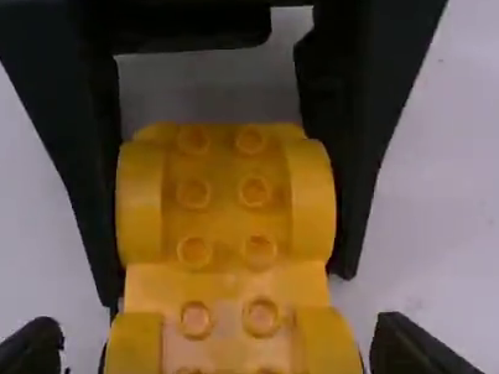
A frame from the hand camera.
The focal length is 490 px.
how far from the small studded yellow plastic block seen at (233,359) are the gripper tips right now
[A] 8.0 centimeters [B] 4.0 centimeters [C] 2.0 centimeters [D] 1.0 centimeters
[C] 2.0 centimeters
